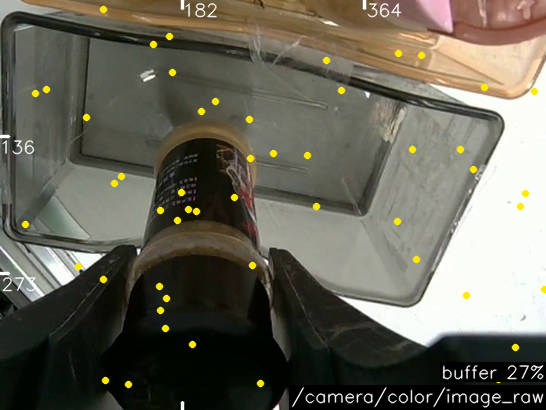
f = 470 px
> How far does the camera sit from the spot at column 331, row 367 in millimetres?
Somewhere near 64 mm.
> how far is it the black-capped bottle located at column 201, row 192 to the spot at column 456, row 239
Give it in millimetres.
Around 167 mm.
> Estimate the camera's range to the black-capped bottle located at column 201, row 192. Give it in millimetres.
140 mm from the camera.
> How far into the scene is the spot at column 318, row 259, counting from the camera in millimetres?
I'd estimate 257 mm.
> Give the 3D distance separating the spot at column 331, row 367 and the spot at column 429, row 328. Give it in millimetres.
About 242 mm, straight-line.
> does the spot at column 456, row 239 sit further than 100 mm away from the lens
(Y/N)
Y
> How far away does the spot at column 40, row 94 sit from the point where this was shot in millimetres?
About 164 mm.
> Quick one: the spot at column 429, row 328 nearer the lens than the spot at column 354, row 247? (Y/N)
N
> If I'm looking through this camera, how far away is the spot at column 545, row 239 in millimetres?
Around 263 mm.
